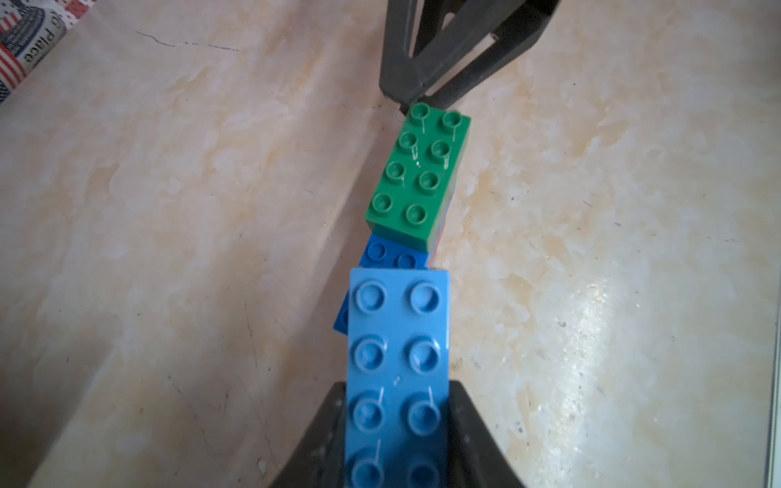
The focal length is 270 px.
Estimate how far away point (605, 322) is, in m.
0.170
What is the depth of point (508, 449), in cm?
15.6
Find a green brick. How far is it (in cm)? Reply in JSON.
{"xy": [408, 205], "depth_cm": 11.1}
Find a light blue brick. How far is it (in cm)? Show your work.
Location: (400, 300)
Edge pixels: (347, 377), (448, 380)
Apparent size = sqrt((448 - 347)^2 + (380 - 377)^2) = 101 px
Real size: about 2.9 cm
Distance = focal length * real size / apparent size = 270 * 2.9 / 101 = 7.8 cm
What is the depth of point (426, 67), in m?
0.107
